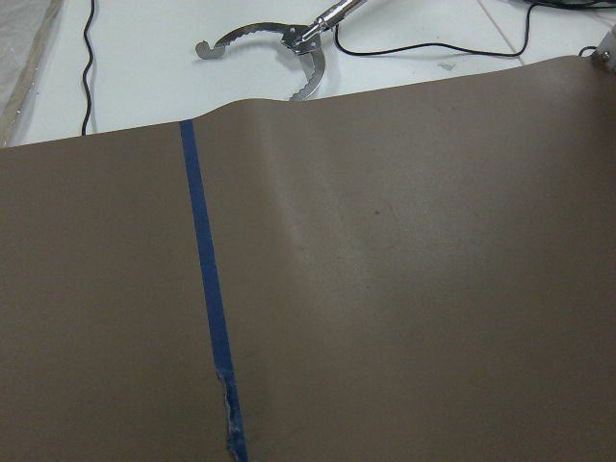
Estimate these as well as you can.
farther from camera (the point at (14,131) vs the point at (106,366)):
point at (14,131)
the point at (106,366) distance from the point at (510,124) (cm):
34
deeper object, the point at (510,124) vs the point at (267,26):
point at (267,26)
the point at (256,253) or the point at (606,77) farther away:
point at (606,77)
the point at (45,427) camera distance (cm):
24
